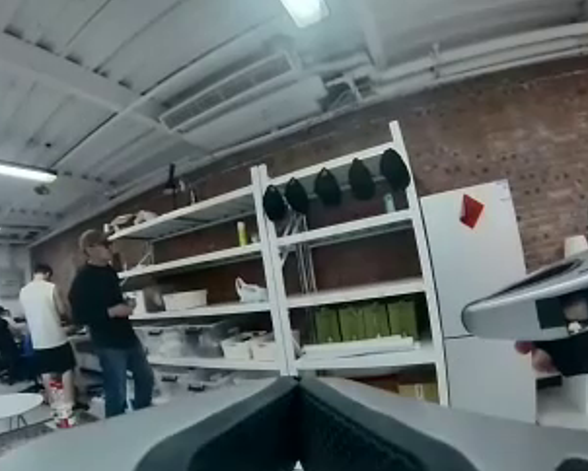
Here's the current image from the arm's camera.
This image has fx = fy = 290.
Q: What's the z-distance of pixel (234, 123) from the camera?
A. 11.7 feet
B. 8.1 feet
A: B
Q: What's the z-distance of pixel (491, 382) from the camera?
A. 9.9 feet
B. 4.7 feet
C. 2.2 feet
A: B
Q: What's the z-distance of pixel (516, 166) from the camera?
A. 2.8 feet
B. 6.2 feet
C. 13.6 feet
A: B
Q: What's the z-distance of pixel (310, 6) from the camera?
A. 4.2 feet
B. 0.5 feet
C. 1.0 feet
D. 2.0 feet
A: A
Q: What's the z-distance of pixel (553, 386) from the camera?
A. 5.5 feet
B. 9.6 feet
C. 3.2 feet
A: A
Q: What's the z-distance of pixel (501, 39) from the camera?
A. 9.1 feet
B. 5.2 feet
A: B
